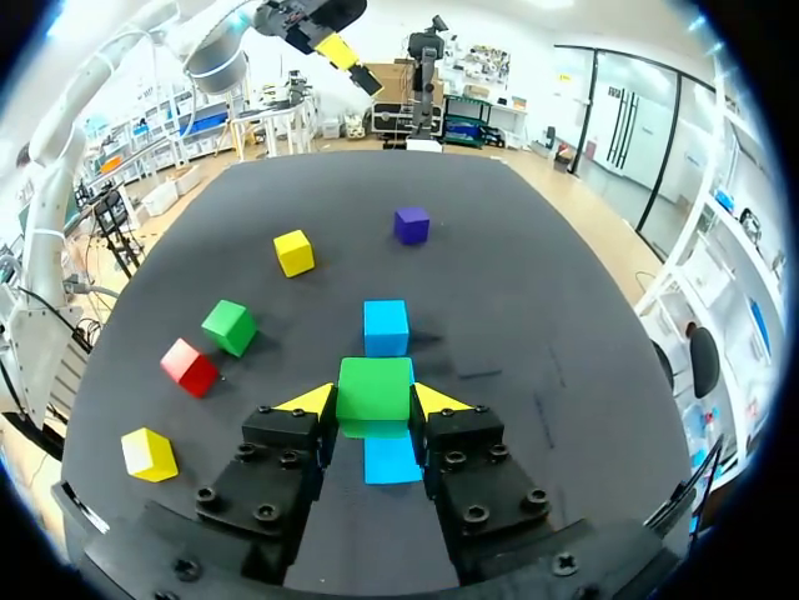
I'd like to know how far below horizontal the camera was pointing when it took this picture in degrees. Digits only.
48

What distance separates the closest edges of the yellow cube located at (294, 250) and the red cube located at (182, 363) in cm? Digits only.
11.4

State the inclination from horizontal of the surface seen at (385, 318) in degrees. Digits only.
2

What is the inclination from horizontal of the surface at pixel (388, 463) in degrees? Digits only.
2

